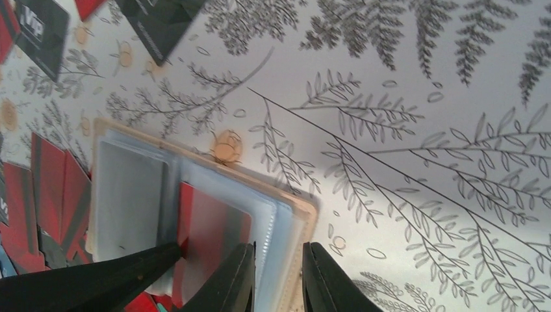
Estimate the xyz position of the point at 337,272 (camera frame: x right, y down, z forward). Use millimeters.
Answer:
(15, 28, 70)

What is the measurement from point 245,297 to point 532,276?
101 mm

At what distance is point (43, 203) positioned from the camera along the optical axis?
0.812ft

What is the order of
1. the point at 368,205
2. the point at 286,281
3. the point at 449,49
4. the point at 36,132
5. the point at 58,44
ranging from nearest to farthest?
the point at 449,49
the point at 368,205
the point at 286,281
the point at 58,44
the point at 36,132

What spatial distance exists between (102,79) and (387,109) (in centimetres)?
18.1

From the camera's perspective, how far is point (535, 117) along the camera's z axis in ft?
0.296

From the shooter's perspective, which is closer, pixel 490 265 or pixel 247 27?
pixel 490 265

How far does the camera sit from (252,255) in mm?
89

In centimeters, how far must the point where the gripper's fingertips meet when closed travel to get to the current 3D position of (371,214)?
4.7

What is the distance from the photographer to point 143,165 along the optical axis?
16.3cm

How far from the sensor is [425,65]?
102mm

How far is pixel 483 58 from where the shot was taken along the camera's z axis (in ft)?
0.307

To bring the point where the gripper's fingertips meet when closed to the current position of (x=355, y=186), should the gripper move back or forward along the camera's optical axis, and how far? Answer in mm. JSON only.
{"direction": "forward", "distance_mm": 25}

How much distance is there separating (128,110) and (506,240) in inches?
8.04

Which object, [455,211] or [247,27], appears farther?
[247,27]

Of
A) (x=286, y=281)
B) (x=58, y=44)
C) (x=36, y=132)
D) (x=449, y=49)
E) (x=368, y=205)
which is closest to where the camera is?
(x=449, y=49)

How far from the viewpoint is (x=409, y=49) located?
0.339 feet

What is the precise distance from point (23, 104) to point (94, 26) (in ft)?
0.407

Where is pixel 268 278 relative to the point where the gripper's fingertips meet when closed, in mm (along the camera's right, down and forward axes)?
(-6, 29, 51)

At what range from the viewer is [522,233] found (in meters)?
0.097

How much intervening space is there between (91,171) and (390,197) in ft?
0.687

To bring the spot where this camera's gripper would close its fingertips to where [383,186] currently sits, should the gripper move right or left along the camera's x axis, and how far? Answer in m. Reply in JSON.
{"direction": "right", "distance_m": 0.042}

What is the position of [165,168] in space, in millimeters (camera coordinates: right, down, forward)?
(-63, 5, 159)

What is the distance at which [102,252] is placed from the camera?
7.55 inches

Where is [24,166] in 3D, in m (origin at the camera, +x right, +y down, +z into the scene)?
(-0.236, 0.008, 0.258)

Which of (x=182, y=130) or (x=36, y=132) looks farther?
(x=36, y=132)
